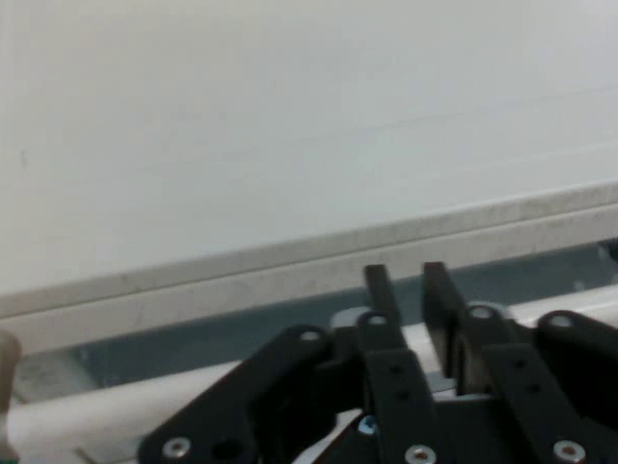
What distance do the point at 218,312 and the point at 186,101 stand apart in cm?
10.8

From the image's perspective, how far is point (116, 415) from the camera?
0.230m

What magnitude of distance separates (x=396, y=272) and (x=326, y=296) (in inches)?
1.91

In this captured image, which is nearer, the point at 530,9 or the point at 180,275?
the point at 180,275

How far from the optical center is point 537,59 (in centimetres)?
32.4

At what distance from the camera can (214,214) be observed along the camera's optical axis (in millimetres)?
262

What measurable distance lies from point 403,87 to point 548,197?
0.090 metres

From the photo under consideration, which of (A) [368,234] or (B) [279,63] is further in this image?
(B) [279,63]

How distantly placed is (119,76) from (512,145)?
197mm

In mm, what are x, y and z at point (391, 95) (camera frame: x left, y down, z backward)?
(-41, -67, -307)

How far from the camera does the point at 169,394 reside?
0.234m

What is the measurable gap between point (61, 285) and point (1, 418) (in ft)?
0.170

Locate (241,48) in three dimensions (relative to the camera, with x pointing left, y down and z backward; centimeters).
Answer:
(3.6, -9.8, -33.3)

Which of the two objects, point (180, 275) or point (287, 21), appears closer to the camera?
point (180, 275)

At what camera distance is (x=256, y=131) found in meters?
0.293

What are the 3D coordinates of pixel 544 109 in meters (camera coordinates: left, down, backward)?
(-0.113, -0.059, -0.299)

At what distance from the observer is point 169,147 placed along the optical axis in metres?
0.287

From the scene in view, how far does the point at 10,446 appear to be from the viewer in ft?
0.748

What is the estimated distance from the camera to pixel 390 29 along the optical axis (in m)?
0.342

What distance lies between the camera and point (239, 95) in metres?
0.308

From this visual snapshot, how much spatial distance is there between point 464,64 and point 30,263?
227 millimetres
